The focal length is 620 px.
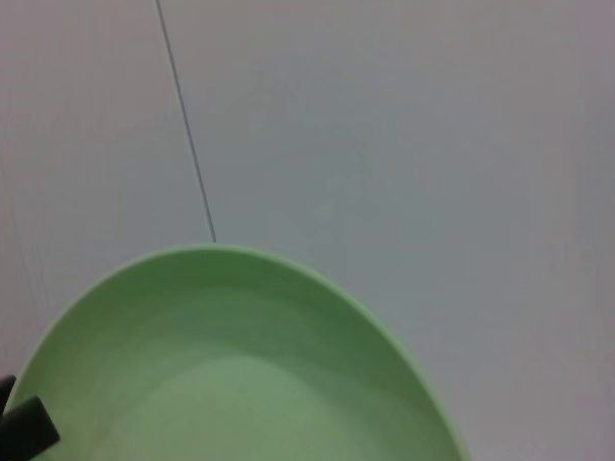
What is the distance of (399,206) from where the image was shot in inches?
17.11

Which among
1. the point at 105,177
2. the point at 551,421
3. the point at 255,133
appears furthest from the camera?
the point at 105,177

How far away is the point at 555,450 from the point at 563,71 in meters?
0.231

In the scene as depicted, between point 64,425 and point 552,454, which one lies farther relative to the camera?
point 552,454

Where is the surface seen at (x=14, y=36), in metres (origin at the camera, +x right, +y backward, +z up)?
(-0.293, -0.630, 0.195)

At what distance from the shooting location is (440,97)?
41.2cm

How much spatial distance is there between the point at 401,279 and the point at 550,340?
106mm

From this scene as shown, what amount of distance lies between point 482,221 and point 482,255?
0.072ft

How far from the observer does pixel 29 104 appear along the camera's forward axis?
0.630 m

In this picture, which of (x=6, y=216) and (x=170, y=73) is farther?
(x=6, y=216)

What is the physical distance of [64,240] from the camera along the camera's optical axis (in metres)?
0.615

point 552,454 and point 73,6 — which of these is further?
point 73,6

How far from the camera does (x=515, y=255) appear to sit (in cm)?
38.8

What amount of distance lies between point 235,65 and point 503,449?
1.161 feet

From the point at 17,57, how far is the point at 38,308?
0.253 m

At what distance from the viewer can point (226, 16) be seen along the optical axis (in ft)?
1.691

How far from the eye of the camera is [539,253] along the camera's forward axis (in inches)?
14.96

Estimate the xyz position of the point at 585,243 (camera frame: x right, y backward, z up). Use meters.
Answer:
(0.165, -0.365, -0.008)

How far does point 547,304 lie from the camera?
0.379 metres

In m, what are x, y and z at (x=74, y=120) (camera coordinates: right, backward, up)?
(-0.223, -0.601, 0.105)

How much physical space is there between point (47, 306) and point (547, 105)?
19.67 inches

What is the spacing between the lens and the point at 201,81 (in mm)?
538

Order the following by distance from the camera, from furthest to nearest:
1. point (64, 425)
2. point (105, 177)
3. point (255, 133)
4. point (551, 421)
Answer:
point (105, 177)
point (255, 133)
point (551, 421)
point (64, 425)
